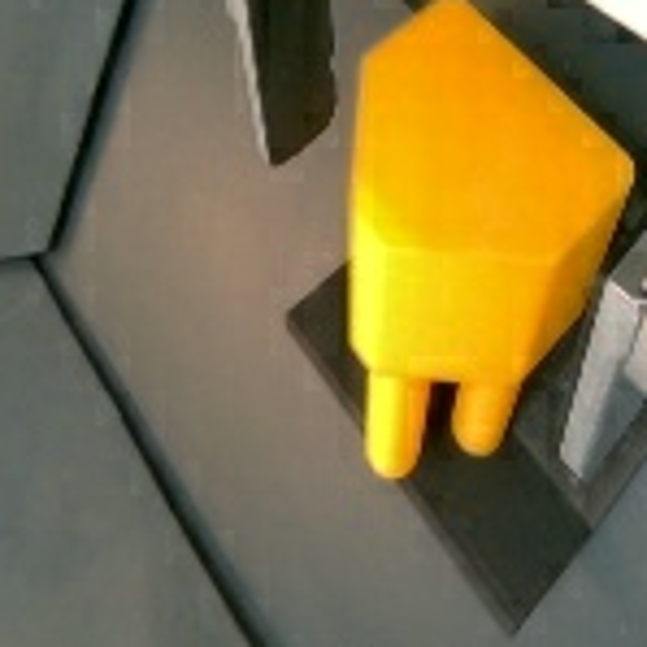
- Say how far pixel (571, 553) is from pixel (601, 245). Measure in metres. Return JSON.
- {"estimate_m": 0.096}
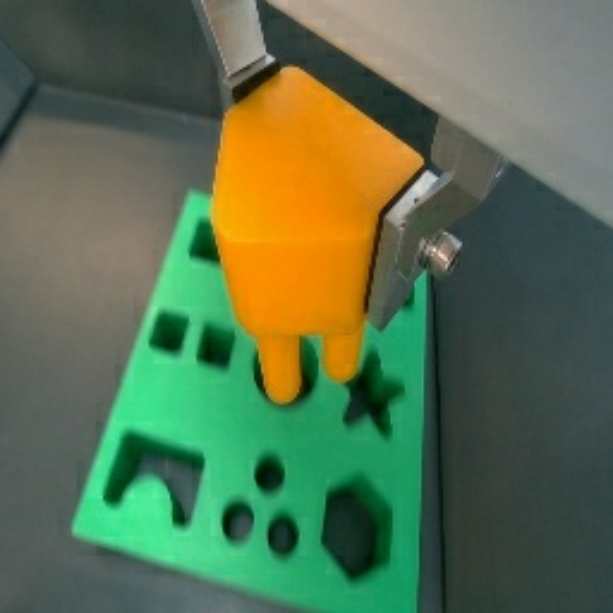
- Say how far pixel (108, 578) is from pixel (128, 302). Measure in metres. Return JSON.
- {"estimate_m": 0.178}
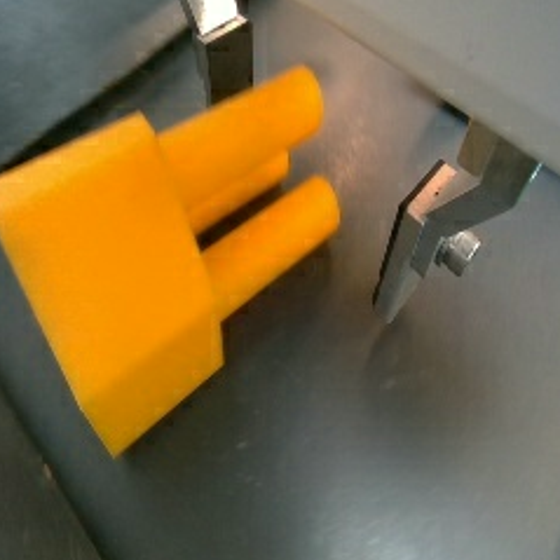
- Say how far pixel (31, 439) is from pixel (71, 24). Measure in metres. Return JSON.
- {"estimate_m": 0.149}
